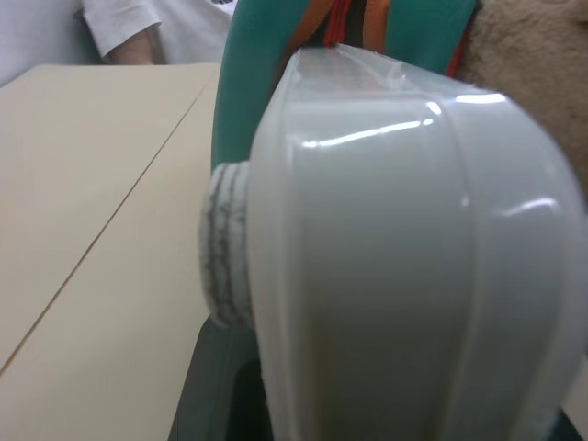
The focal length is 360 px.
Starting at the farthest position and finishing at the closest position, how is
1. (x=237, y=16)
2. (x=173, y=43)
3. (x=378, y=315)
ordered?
(x=173, y=43) > (x=237, y=16) > (x=378, y=315)

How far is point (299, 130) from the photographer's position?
0.193ft

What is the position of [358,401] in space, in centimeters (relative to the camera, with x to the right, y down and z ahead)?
(1.0, 2.7, 5.4)

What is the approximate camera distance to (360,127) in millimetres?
59

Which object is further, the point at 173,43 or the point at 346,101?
the point at 173,43

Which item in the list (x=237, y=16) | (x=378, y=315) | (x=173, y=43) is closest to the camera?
(x=378, y=315)

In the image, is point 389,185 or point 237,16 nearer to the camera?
point 389,185

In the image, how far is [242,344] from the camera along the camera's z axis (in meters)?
0.062

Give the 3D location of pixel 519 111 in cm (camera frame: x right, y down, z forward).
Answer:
(4.0, -2.0, 6.4)

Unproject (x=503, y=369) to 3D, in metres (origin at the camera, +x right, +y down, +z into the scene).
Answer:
(0.031, 0.022, 0.053)

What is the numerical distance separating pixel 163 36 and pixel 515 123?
3.066ft

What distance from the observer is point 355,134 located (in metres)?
0.058

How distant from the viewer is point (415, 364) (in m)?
0.052

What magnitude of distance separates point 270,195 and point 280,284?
0.013 meters

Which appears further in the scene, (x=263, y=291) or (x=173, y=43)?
(x=173, y=43)

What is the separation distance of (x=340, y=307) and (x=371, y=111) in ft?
0.110

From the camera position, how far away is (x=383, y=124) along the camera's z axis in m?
0.059

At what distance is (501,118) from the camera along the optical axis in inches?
2.36

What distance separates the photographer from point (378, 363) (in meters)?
0.052

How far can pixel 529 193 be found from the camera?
0.054 meters

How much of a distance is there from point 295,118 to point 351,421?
4.9cm

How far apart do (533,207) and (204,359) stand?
0.188 ft
